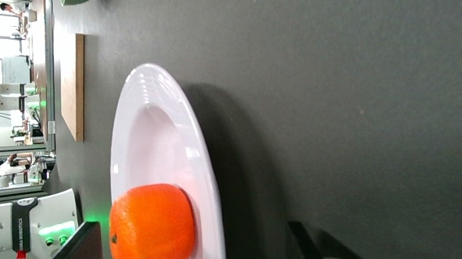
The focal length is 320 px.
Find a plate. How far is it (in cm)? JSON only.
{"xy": [159, 146], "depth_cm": 27.7}
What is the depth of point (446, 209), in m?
0.10
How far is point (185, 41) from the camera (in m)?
0.25
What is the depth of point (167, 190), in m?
0.23
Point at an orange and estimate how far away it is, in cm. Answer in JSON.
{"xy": [151, 219], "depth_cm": 20.8}
